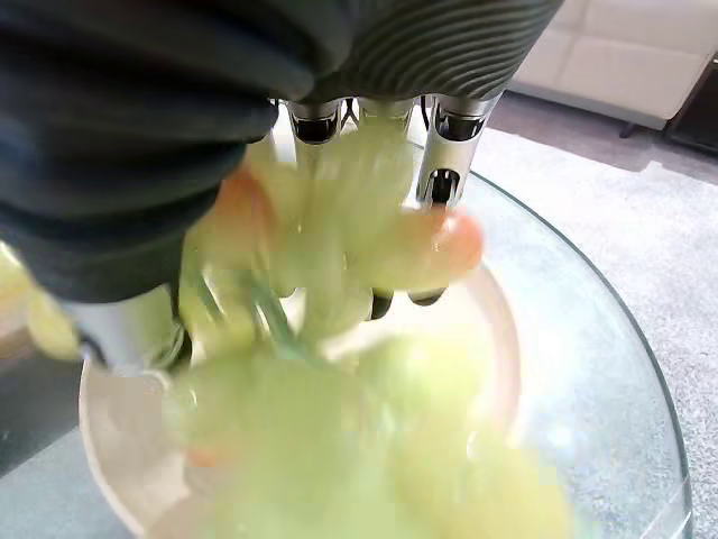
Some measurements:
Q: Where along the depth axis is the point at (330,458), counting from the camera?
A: ~122 mm
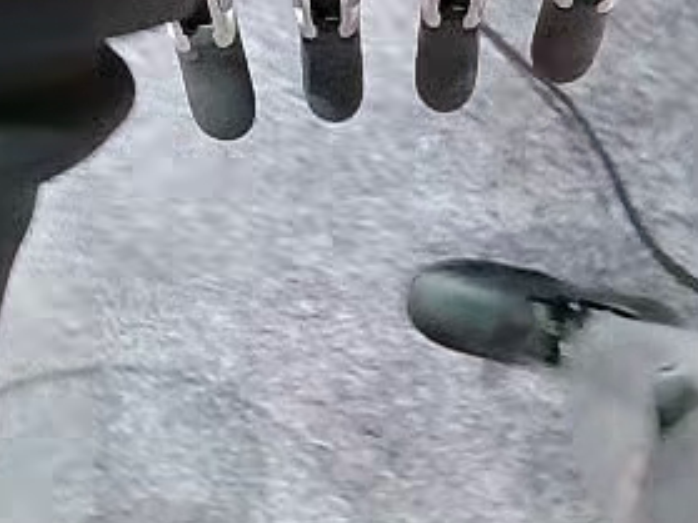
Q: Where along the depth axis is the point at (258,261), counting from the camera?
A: ~615 mm
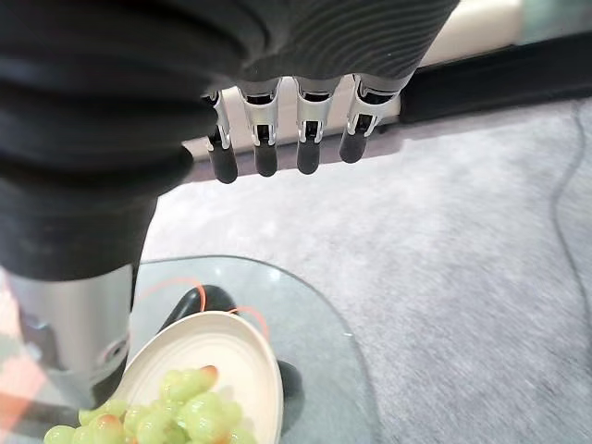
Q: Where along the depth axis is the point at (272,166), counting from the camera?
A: ~184 mm
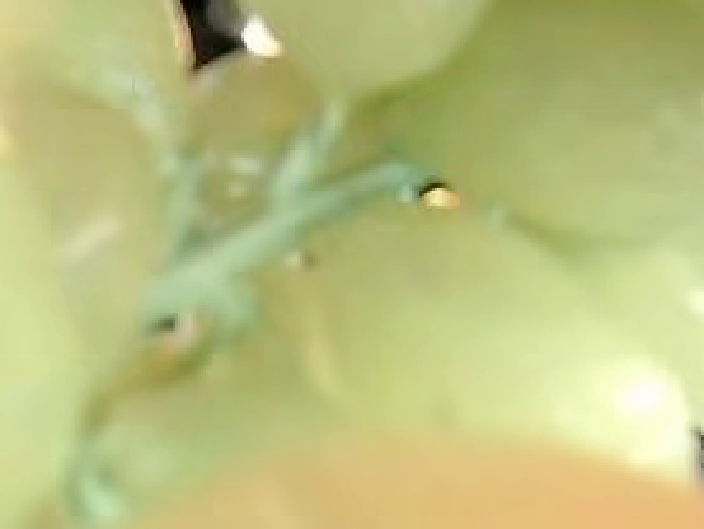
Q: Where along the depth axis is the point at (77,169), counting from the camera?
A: ~66 mm
